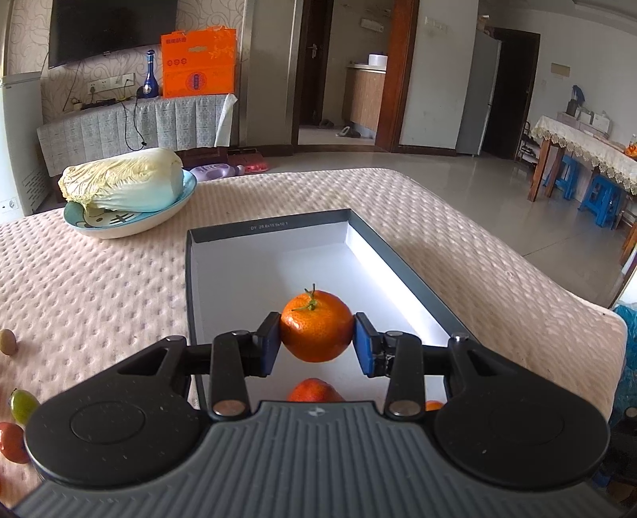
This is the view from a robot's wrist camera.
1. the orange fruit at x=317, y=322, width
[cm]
3.6
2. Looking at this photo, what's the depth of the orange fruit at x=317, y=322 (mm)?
133
